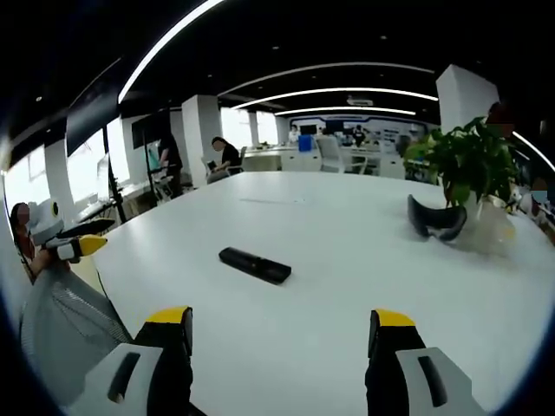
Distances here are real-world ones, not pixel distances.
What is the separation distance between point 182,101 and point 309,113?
363.6 cm

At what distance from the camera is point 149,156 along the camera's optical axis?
1.460 metres

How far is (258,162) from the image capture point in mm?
3040

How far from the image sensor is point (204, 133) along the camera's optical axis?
10.250ft

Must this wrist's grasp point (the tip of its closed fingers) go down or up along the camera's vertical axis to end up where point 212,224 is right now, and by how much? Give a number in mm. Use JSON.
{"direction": "up", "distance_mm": 46}

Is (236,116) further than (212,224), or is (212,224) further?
(236,116)

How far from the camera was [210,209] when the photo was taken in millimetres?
643

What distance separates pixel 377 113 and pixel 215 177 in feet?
15.144

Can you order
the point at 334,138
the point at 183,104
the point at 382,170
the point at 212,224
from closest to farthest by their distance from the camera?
1. the point at 212,224
2. the point at 334,138
3. the point at 382,170
4. the point at 183,104

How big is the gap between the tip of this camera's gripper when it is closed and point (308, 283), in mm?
159

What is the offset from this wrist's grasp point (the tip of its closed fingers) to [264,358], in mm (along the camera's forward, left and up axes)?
(39, 27, -103)

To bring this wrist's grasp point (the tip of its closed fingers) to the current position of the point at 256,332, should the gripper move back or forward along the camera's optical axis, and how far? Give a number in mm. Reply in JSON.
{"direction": "forward", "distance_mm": 74}

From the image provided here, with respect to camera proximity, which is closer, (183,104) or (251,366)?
(251,366)

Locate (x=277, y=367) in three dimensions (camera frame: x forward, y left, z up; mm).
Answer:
(155, 2, -162)

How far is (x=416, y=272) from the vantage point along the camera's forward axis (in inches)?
9.84

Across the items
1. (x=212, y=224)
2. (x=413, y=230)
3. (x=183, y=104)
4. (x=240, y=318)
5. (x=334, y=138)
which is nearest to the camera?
(x=240, y=318)

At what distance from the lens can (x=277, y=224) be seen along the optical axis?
0.477 meters

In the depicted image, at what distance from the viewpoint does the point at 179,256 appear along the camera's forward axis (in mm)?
371

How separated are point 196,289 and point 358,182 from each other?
814 mm

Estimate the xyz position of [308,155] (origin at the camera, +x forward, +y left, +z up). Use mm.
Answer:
(2529, -429, 953)

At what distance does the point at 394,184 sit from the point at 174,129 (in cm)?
426.9

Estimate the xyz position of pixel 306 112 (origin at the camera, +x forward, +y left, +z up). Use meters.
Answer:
(4.858, -0.849, 3.332)

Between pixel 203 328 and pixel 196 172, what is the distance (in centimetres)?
371.8

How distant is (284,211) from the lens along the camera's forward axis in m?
0.554

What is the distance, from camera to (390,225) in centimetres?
41.1

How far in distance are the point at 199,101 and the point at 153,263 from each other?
372.4 cm

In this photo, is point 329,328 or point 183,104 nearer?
point 329,328
